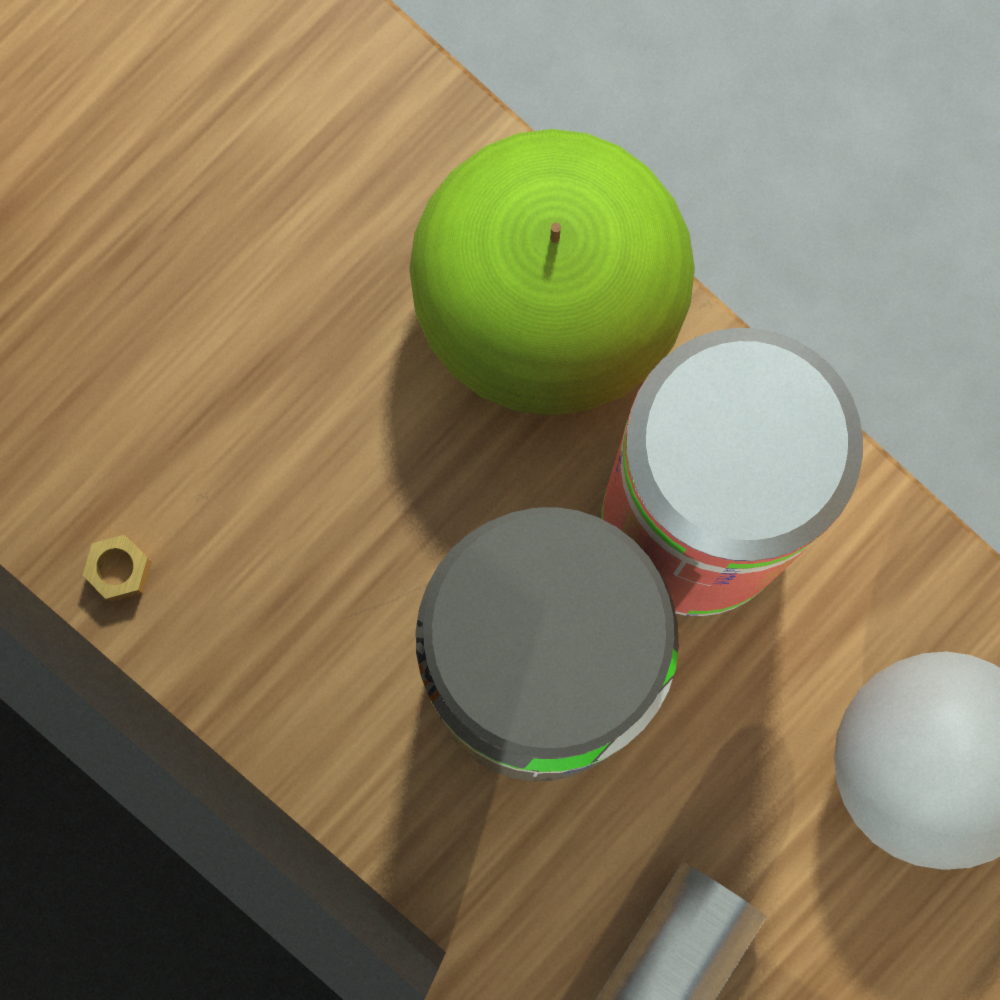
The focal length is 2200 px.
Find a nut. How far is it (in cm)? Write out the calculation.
Position in the image: (99, 558)
Endpoints: (92, 543), (141, 592)
Span in pixels = √((141 - 92)² + (592 - 543)²) = 69 px
Physical span ≈ 1.9 cm
Distance = focal length · physical span / span in pixels = 2200 · 1.9 / 69 = 60.6 cm
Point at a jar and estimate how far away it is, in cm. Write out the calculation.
Position in the image: (546, 642)
Endpoints: (479, 527), (614, 752)
Span in pixels = √((614 - 479)² + (752 - 527)²) = 262 px
Physical span ≈ 6.1 cm
Distance = focal length · physical span / span in pixels = 2200 · 6.1 / 262 = 51.2 cm
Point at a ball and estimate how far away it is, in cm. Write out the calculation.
Position in the image: (925, 760)
Endpoints: (917, 655), (917, 865)
Span in pixels = 865 - 655 = 210 px
Physical span ≈ 5.4 cm
Distance = focal length · physical span / span in pixels = 2200 · 5.4 / 210 = 56.6 cm
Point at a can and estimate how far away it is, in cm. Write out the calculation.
Position in the image: (734, 464)
Endpoints: (648, 376), (807, 547)
Span in pixels = √((807 - 648)² + (547 - 376)²) = 233 px
Physical span ≈ 5.2 cm
Distance = focal length · physical span / span in pixels = 2200 · 5.2 / 233 = 49.1 cm
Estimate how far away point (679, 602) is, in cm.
58.6
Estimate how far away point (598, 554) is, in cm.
49.3
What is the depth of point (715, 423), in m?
0.490
